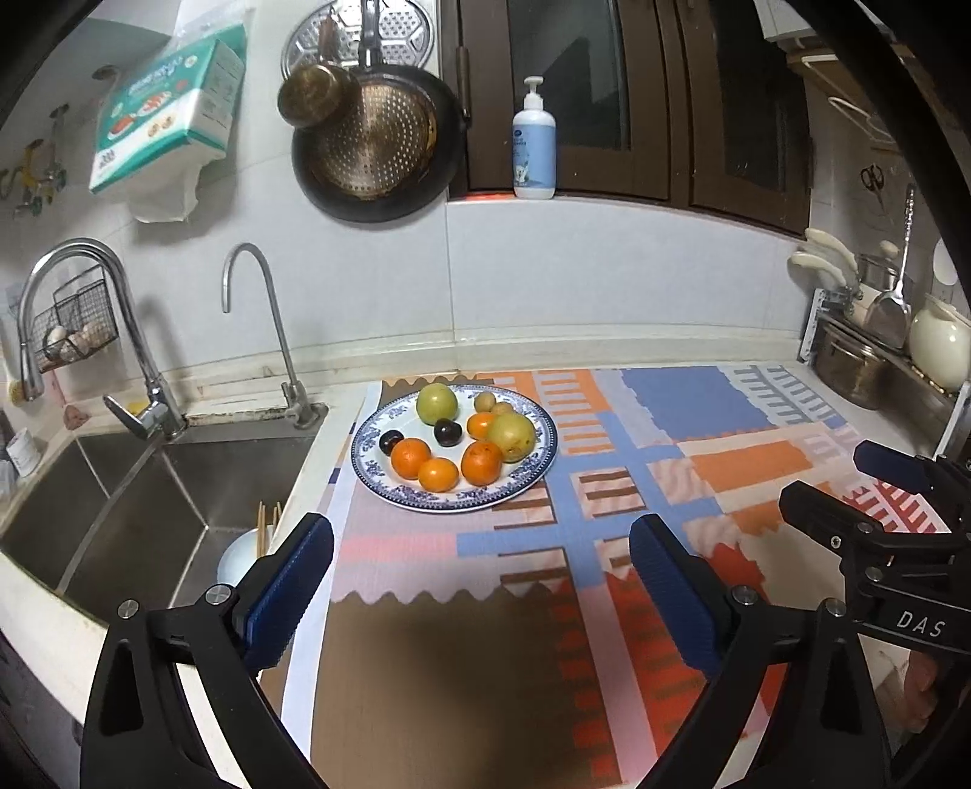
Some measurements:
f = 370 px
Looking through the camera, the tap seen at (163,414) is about 0.436 meters away.
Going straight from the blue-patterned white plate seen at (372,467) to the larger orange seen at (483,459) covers 0.117 meters.
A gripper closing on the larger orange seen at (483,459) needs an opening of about 0.037 meters.
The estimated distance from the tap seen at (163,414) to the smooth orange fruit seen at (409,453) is 0.451 meters.
